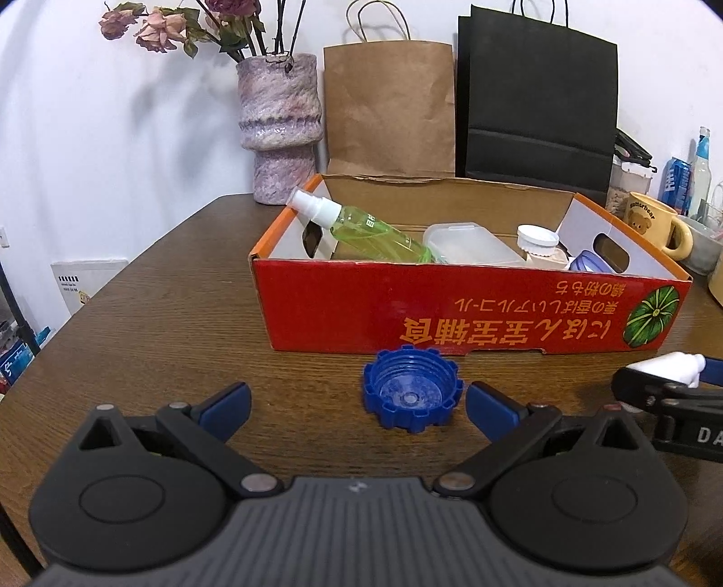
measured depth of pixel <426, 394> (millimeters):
176
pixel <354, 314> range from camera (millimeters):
201
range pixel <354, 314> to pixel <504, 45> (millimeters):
451
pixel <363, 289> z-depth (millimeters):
190
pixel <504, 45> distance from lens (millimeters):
345
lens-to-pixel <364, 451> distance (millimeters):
162
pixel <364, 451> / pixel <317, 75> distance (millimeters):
572
